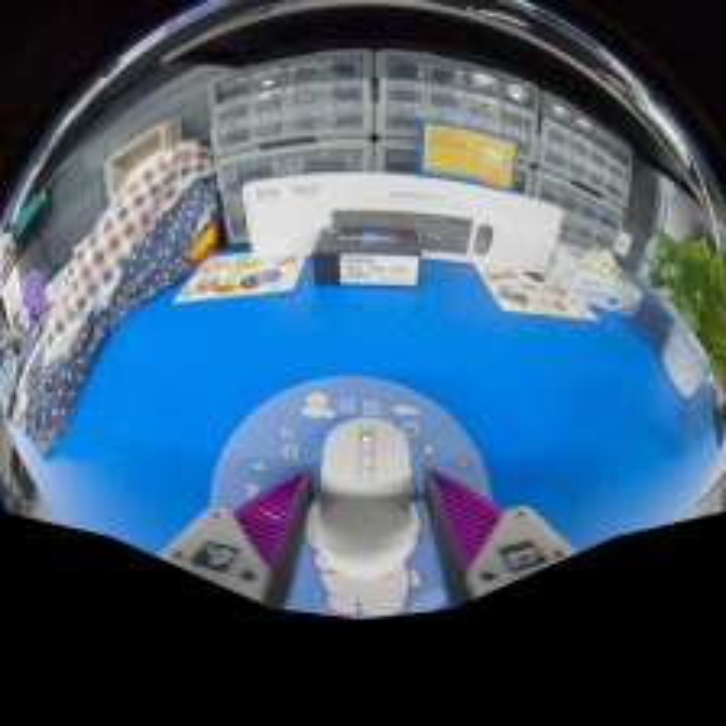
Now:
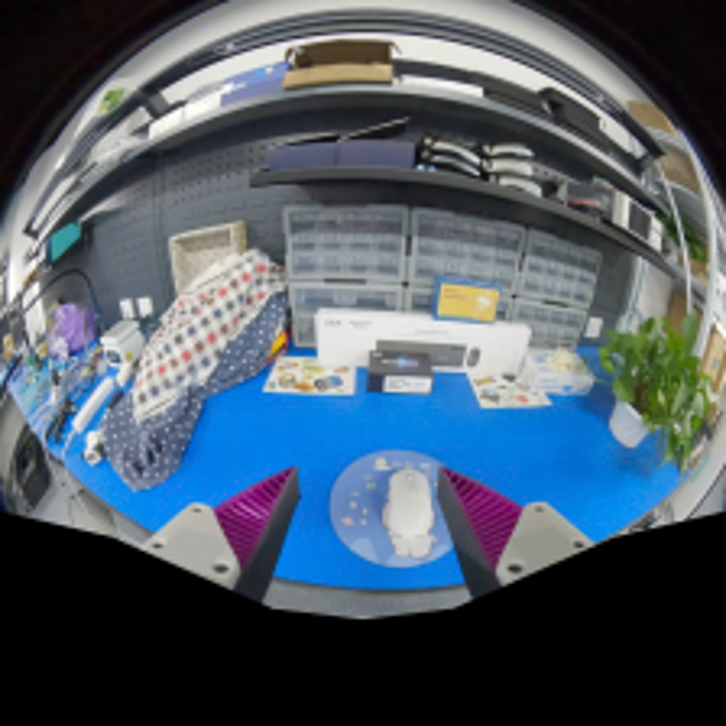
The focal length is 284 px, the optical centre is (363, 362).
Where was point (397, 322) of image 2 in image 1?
[360, 182]
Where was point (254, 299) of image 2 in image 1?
[176, 192]
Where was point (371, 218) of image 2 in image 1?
[319, 66]
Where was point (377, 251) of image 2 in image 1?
[330, 100]
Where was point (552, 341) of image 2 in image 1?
[585, 241]
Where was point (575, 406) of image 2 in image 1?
[622, 328]
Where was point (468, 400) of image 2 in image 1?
[479, 299]
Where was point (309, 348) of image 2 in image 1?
[247, 242]
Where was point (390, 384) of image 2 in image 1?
[349, 268]
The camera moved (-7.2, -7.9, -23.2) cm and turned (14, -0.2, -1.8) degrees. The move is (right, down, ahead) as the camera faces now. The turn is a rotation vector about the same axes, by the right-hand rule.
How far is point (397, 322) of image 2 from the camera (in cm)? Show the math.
Same point in image 1: (360, 182)
Lens distortion: too large to triangulate
Depth by eye ≈ 63.6 cm
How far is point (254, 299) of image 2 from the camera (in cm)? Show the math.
Same point in image 1: (176, 192)
Lens distortion: too large to triangulate
Depth by eye ≈ 68.9 cm
